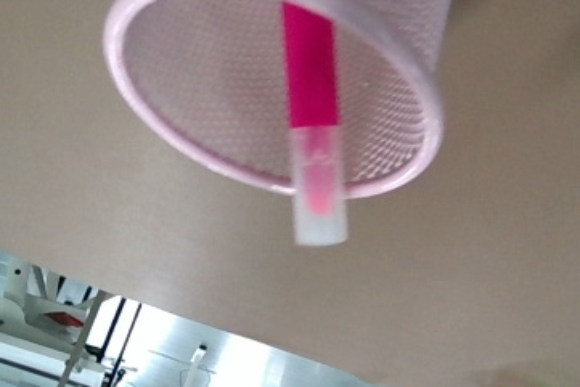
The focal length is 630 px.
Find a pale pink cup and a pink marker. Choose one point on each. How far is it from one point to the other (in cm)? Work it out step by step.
Pale pink cup: at (175, 85), depth ≈ 17.3 cm
Pink marker: at (304, 37), depth ≈ 15.6 cm
Difference across the image ≈ 3.7 cm
Depth difference = 17.3 − 15.6 = 1.7 cm
Straight-line distance = √(difference across the image² + depth difference²) = √(3.7² + 1.7²) = 4.1 cm
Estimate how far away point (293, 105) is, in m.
0.162
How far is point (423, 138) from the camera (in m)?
0.165
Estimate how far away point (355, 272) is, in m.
0.508
